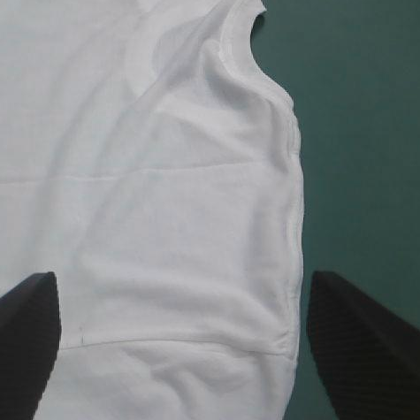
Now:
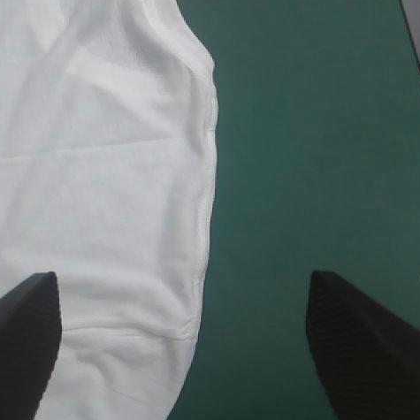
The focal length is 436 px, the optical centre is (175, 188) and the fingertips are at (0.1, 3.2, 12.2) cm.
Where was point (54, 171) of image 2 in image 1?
[138, 188]
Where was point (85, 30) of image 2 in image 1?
[173, 81]
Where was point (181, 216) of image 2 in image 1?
[268, 226]
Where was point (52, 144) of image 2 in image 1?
[138, 166]
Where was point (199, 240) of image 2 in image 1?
[290, 250]
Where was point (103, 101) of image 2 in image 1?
[188, 131]
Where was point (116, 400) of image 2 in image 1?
out of view
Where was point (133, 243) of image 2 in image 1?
[217, 254]
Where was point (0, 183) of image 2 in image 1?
[87, 198]
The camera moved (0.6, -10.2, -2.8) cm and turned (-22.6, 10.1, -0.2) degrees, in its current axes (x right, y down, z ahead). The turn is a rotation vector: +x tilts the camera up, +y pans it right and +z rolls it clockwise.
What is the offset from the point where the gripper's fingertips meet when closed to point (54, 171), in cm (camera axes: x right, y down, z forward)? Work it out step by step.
Same point in image 1: (138, 188)
Lens distortion: small
With the camera's turn undone = (138, 188) rotated by (22.6, -10.1, 0.2) degrees = (51, 3)
Shift in y = 3 - 171 = -168 px
Pixels from centre = 3 - 188 = -185 px
Depth = (focal length · move down - pixels from centre · move ahead) / shift = (436 · (-10.2) - (-185) · (-2.8)) / (-168) = (-4447.2 - 518) / (-168) = -4965.2 / (-168) = 29.6 cm
Right of the camera = (x - centre x) · depth / focal length = (54 - 175) · 29.6 / 436 = -8.2 cm
Down from the camera = (y - centre y) · depth / focal length = (171 - 188) · 29.6 / 436 = -1.2 cm
From the fingertips = (right, down, depth) - fingertips = (-8.2, -1.2, 29.6) - (0.1, 3.2, 12.2) = (-8.3, -4.4, 17.4) cm
Is that point where the fingertips would close? no
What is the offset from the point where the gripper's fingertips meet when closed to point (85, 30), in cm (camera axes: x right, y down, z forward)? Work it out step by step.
Same point in image 1: (173, 81)
Lens distortion: small
With the camera's turn undone = (173, 81) rotated by (22.6, -10.1, 0.2) degrees = (86, -138)
Shift in y = -138 - 30 = -168 px
Pixels from centre = -138 - 188 = -326 px
Depth = (focal length · move down - pixels from centre · move ahead) / shift = (436 · (-10.2) - (-326) · (-2.8)) / (-168) = (-4447.2 - 912.8) / (-168) = -5360 / (-168) = 31.9 cm
Right of the camera = (x - centre x) · depth / focal length = (85 - 175) · 31.9 / 436 = -6.6 cm
Down from the camera = (y - centre y) · depth / focal length = (30 - 188) · 31.9 / 436 = -11.6 cm
From the fingertips = (right, down, depth) - fingertips = (-6.6, -11.6, 31.9) - (0.1, 3.2, 12.2) = (-6.7, -14.8, 19.7) cm
Is that point where the fingertips would close? no
